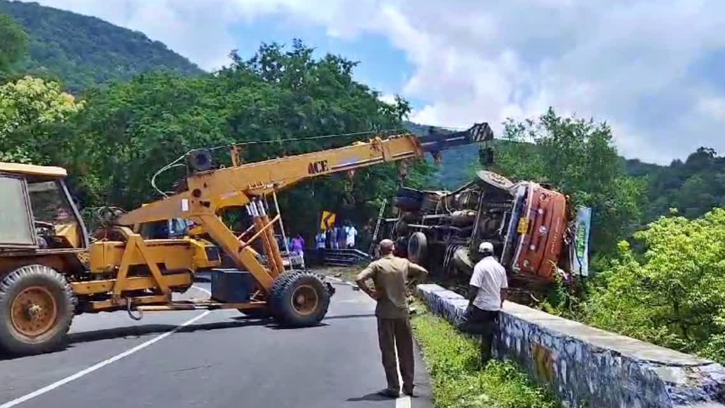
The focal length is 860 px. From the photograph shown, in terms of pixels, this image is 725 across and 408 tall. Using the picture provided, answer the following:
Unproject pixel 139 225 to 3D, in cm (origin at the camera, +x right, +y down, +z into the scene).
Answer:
(-410, 39, 1591)

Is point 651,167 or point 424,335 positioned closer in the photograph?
point 424,335

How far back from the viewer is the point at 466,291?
1935cm

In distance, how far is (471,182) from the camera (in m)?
22.1

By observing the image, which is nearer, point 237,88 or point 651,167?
point 237,88

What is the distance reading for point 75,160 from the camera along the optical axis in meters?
38.2

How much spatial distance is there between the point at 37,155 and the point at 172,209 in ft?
81.7

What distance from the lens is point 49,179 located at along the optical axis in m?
13.6

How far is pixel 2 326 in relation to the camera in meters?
12.0

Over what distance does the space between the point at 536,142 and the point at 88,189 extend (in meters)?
19.8

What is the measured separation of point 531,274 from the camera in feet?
59.6

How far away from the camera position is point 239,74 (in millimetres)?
42803

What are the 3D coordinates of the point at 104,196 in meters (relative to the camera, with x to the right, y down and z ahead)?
(-10.89, -0.30, 36.49)

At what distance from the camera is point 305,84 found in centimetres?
3861

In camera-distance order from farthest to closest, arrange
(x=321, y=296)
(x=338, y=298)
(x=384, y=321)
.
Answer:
1. (x=338, y=298)
2. (x=321, y=296)
3. (x=384, y=321)

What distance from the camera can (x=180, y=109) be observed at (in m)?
36.7

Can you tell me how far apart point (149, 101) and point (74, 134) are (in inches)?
148

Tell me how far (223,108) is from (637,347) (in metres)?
31.5

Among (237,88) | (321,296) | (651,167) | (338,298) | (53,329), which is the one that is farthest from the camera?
(651,167)

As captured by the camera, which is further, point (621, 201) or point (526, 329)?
point (621, 201)

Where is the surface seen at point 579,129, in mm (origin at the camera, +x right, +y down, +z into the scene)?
(9315, -3196, 37119)

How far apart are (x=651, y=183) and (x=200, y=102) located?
2578cm

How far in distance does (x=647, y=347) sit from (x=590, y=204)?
2704 cm
